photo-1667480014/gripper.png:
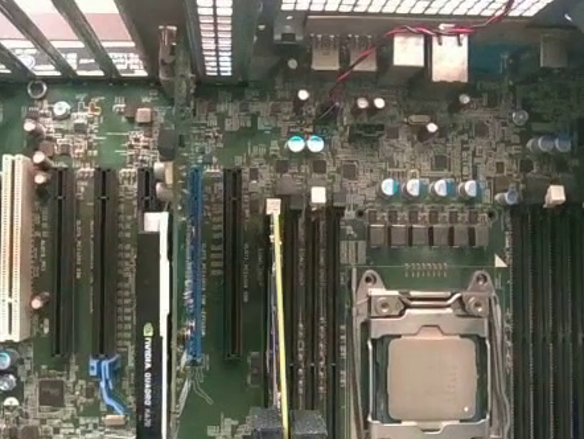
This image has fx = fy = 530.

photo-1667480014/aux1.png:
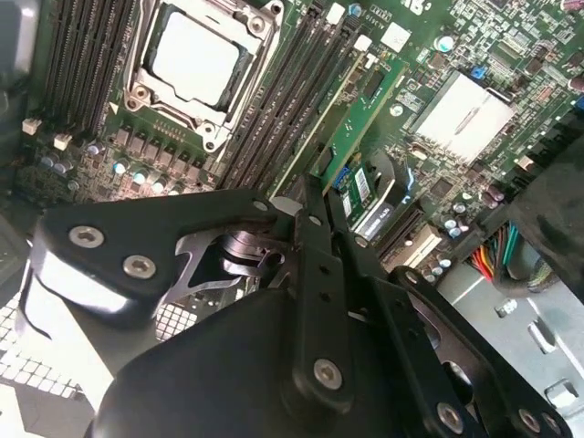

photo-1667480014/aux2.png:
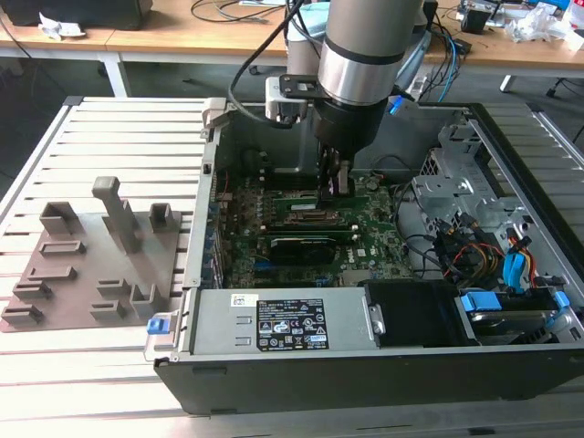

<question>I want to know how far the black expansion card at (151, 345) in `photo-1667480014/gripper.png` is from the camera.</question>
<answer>0.181 m</answer>
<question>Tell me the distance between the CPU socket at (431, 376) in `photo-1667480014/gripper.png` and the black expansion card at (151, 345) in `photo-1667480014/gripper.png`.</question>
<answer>0.142 m</answer>
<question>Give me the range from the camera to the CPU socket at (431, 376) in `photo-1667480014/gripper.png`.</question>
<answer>0.256 m</answer>
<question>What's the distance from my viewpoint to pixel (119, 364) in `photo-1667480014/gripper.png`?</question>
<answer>0.243 m</answer>
